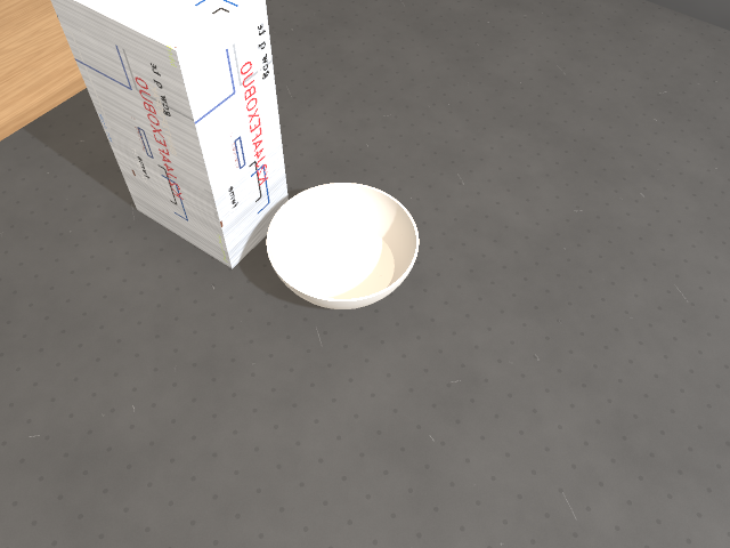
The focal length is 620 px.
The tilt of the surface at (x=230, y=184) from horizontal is 90 degrees.
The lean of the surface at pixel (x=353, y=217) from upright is 33 degrees.
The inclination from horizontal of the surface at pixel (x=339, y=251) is 0 degrees.
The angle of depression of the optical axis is 54 degrees.
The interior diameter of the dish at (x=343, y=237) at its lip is 107 mm.
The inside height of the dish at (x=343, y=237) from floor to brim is 32 mm.
